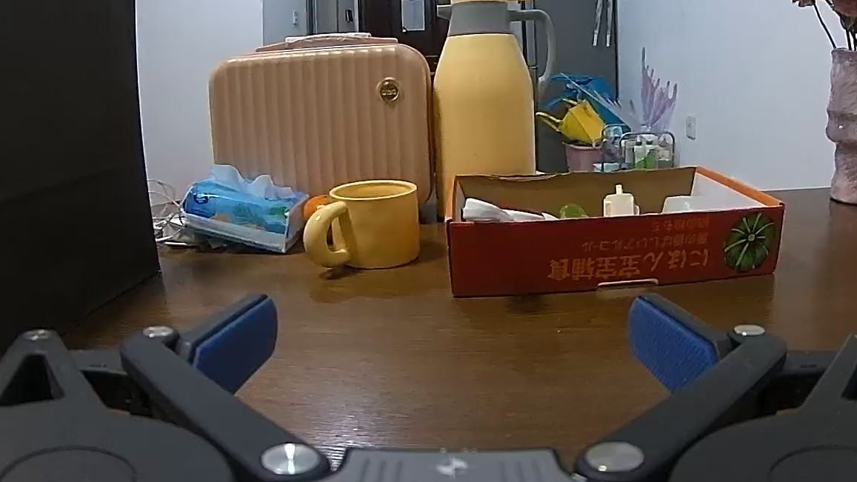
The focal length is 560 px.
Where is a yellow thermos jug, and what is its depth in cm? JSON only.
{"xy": [484, 98], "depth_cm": 71.2}
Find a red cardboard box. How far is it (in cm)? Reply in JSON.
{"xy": [730, 231], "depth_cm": 47.0}
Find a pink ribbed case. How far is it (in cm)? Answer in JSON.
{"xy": [318, 114], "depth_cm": 71.0}
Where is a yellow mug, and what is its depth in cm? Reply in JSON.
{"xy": [372, 218], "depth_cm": 55.8}
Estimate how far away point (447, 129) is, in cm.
73.1
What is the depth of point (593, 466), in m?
0.058
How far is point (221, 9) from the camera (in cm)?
278.8
